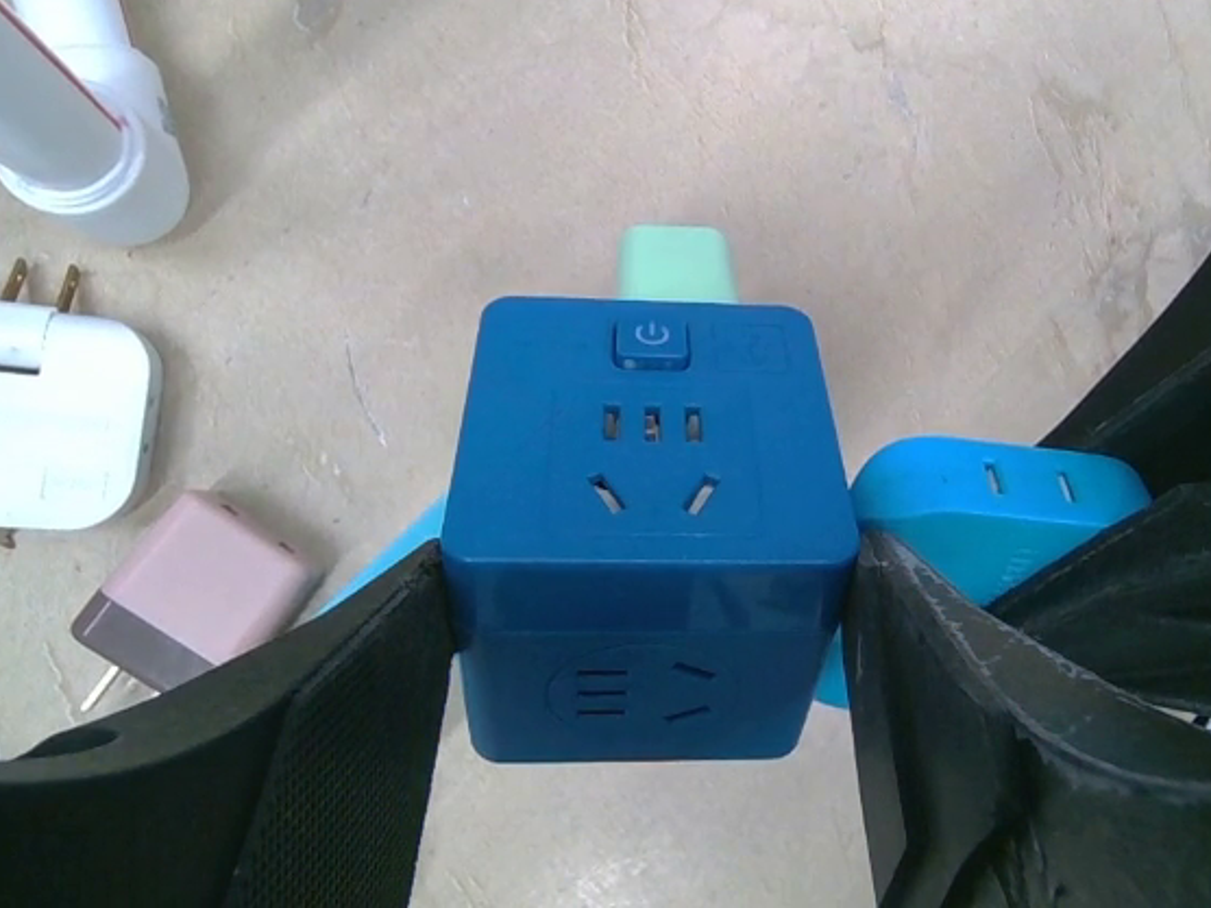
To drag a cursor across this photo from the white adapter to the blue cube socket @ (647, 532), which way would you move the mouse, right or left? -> Right
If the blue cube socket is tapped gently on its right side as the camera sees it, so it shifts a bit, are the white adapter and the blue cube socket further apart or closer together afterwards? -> Closer together
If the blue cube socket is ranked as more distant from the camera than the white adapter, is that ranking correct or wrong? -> Wrong
